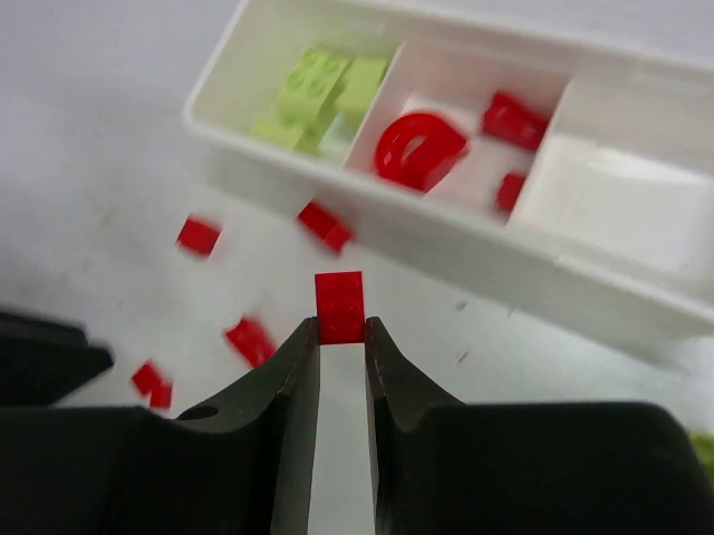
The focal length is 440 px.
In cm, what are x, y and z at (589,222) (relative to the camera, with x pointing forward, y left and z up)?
(22.3, -11.7, 2.5)

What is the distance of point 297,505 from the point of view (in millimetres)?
82

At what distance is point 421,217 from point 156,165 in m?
0.203

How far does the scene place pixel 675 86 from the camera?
0.181 meters

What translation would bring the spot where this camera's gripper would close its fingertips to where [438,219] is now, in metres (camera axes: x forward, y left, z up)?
(0.032, -0.038, 0.040)

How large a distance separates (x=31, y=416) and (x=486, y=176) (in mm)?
235

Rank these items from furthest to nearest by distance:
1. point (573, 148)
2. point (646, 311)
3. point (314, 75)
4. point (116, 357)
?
point (116, 357) → point (314, 75) → point (573, 148) → point (646, 311)

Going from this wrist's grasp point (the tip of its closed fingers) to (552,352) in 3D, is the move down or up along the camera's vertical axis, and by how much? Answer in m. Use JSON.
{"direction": "down", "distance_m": 0.021}

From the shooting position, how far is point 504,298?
0.745 ft

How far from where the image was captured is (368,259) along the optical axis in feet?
0.823

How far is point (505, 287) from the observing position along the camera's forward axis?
8.97 inches

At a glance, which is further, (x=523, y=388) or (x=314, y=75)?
(x=314, y=75)

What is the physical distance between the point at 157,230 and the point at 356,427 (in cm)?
18.4

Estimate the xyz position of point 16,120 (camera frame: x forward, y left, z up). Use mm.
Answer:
(356, 280, 123)

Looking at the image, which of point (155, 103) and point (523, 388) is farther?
point (155, 103)

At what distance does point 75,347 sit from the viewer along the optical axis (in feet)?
0.636

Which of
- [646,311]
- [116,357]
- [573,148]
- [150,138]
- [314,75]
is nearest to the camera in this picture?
[646,311]

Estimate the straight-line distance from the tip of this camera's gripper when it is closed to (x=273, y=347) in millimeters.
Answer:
117

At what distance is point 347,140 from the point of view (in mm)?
267

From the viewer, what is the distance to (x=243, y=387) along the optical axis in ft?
0.289

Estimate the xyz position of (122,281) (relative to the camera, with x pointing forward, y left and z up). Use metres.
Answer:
(0.293, 0.158, -0.007)

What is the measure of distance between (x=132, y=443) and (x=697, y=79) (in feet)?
0.744

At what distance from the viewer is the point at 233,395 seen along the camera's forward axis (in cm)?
8.4

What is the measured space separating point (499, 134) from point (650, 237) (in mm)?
92

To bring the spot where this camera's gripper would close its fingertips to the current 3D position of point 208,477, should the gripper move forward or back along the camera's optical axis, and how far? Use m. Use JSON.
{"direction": "back", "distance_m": 0.103}

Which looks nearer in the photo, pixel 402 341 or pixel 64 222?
pixel 402 341

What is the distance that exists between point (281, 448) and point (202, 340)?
0.711 feet
